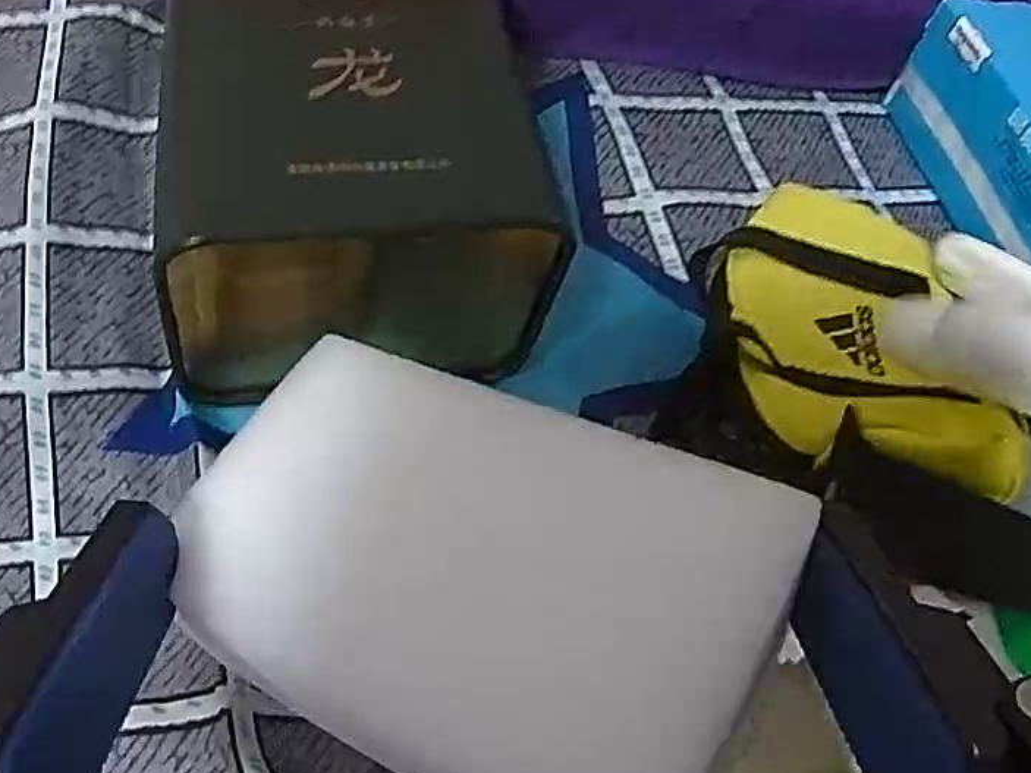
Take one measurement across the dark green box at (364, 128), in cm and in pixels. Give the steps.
True span ≈ 7.5 cm
Edges: (157, 147), (529, 113)
Span in the image = sqrt((529 - 157)^2 + (147 - 113)^2) = 374 px
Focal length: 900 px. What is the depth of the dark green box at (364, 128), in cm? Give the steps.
Depth = focal length * true span / span in the image = 900 * 7.5 / 374 = 18.0 cm
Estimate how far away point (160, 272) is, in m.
0.157
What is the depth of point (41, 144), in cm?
22.0
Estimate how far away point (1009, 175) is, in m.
0.246
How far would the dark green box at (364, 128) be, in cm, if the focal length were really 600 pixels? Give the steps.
Depth = focal length * true span / span in the image = 600 * 7.5 / 374 = 12.0 cm
